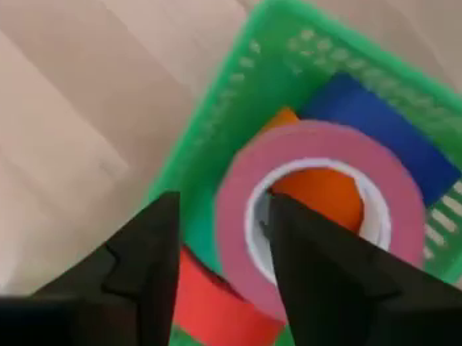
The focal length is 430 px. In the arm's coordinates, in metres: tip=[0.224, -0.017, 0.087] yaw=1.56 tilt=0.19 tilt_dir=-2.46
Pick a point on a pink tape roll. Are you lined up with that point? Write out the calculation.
Pink tape roll: pixel (323, 148)
Spot straight below the gripper: (236, 149)
Gap right in the picture ≈ 0.026 m
Gap up in the picture ≈ 0.012 m
Picture right, in the arm's axes = (cos(yaw), sin(yaw)) = (cos(1.56), sin(1.56)) = (0.011, 1.000)
Picture up, in the arm's axes = (-sin(yaw), cos(yaw)) = (-1.000, 0.011)
Move = gap right * picture right + gap up * picture up = 0.026 * (0.011, 1.000) + 0.012 * (-1.000, 0.011) = (-0.012, 0.026) m
Goal = tip + move = (0.224, -0.017) + (-0.012, 0.026) = (0.212, 0.009) m
Distance to move = sqrt((-0.012)^2 + 0.026^2) = 0.029 m
Lined up (within 0.02 m)? 0.029 >= 0.02, so no
